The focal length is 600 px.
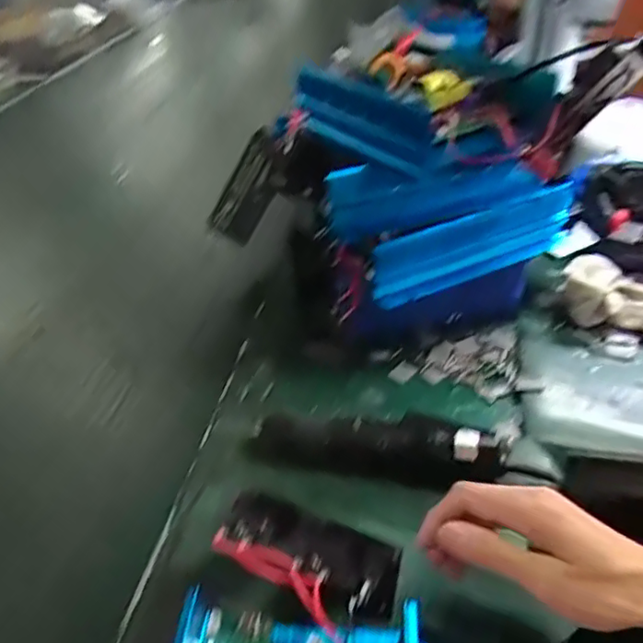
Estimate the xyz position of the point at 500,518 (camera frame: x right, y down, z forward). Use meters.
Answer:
(0.109, 0.119, 0.362)

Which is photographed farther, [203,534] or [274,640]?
[203,534]

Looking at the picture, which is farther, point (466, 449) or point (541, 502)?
point (466, 449)

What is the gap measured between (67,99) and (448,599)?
200.5 centimetres

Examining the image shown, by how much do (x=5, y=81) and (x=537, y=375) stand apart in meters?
1.26

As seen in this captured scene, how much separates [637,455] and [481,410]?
129 mm

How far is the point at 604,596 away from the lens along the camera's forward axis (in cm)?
33.1

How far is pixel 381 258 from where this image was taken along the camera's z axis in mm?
517

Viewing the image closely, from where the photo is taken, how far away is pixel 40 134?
2.01 metres

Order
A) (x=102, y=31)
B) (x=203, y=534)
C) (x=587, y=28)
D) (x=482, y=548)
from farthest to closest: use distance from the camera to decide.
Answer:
1. (x=102, y=31)
2. (x=587, y=28)
3. (x=203, y=534)
4. (x=482, y=548)

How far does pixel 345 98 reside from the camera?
51.1 centimetres

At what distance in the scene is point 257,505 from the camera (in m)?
0.42

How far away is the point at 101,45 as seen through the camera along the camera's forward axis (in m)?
1.78

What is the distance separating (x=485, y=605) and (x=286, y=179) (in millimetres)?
358

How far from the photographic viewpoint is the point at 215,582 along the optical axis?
1.416 ft

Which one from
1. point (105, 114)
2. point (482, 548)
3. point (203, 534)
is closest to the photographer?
point (482, 548)

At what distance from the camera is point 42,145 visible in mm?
2041

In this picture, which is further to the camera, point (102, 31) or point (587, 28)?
point (102, 31)

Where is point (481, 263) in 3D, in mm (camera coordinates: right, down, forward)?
(151, -55, 564)

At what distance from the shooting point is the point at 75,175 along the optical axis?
7.076ft

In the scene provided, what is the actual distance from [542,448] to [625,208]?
0.957ft

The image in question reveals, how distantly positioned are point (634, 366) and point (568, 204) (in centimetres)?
16.5

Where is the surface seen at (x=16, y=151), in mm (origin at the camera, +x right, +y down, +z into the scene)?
(-1047, -583, 2044)
